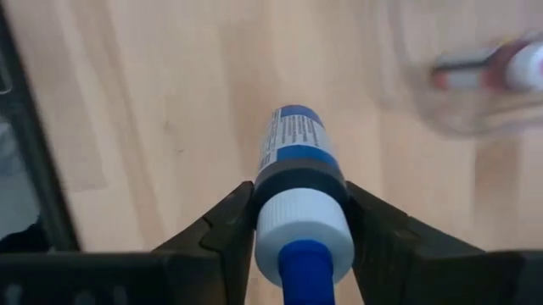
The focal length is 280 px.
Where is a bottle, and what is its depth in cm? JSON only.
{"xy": [304, 246], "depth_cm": 7.1}
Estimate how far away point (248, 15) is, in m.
0.251
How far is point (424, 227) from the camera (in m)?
0.069
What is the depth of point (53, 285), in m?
0.034
